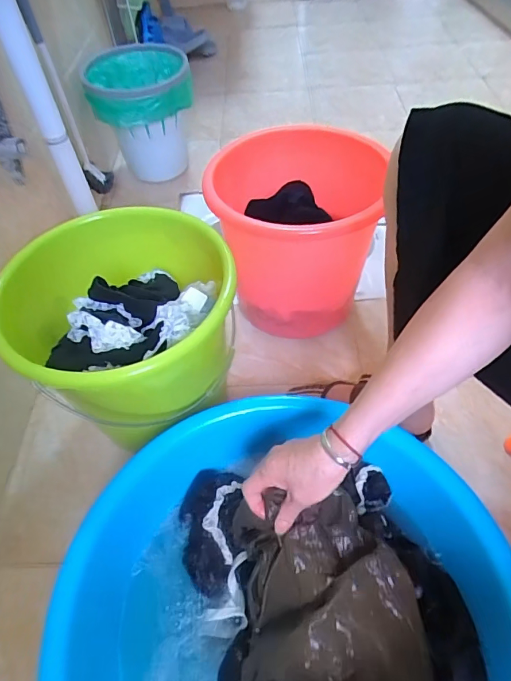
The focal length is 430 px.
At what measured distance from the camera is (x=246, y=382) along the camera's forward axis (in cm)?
81.5

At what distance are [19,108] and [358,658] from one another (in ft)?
3.088

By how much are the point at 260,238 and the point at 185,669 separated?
562 millimetres

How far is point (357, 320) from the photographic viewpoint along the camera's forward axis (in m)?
0.928

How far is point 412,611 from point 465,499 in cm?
15.3

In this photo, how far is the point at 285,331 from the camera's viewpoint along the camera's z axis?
83.4 centimetres

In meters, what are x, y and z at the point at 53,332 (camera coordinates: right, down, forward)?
(-0.315, -0.012, 0.670)

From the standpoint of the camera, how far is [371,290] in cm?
92.4

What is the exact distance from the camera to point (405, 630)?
41.8cm

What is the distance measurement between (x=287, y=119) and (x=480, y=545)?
144.6 centimetres

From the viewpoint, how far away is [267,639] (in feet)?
1.467

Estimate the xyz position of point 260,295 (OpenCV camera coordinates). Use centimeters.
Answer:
(0.9, -7.9, 75.7)

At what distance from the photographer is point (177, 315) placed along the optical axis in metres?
0.545

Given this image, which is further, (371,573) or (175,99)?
(175,99)

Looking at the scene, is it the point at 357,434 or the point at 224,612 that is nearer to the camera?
the point at 357,434

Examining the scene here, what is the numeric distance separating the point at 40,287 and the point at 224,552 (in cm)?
45.9

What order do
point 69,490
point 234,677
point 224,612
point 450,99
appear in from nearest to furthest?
point 234,677 < point 224,612 < point 69,490 < point 450,99

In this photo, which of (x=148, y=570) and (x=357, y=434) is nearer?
(x=357, y=434)

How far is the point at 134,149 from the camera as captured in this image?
110.6cm

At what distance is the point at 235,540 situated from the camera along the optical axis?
54.7 cm

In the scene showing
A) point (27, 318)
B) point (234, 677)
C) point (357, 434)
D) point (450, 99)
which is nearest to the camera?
point (357, 434)

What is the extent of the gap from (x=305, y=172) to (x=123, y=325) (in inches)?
20.38

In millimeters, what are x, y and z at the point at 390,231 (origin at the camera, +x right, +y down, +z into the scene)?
(156, -127, 496)
